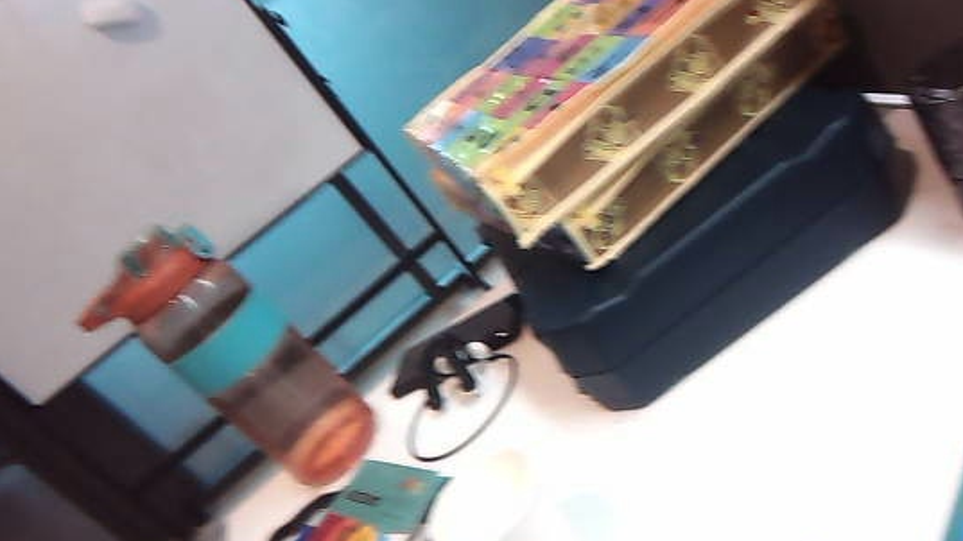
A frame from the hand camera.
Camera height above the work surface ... 0.343 meters
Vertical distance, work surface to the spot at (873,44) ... 0.079 meters
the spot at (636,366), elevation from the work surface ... 0.036 meters
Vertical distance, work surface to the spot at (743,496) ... 0.000 meters
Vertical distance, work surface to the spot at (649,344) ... 0.044 meters
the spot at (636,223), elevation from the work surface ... 0.096 meters
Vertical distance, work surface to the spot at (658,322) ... 0.054 meters
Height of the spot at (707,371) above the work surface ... 0.000 meters
